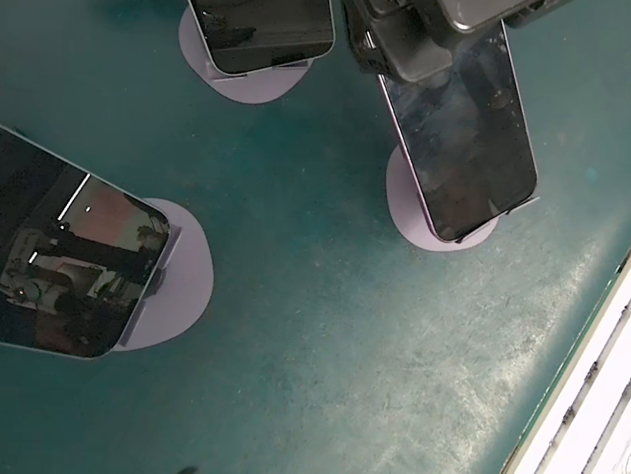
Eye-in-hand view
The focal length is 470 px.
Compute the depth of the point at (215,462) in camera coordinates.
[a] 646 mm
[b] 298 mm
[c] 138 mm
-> b
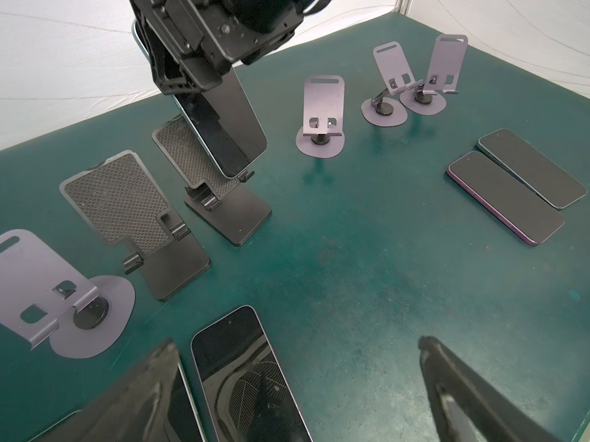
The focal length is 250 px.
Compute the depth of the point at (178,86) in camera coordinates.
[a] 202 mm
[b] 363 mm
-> a
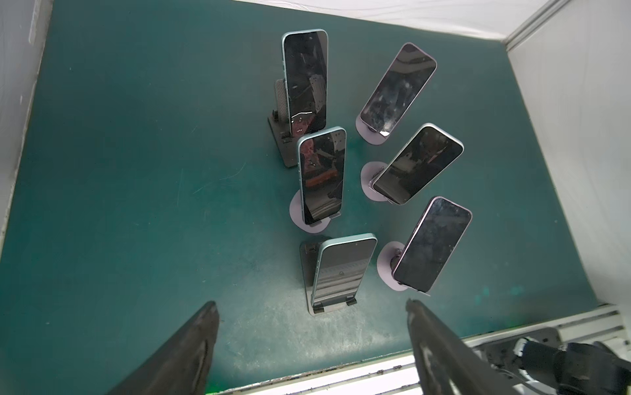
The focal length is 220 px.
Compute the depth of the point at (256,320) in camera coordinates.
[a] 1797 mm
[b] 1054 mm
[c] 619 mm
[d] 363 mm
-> d
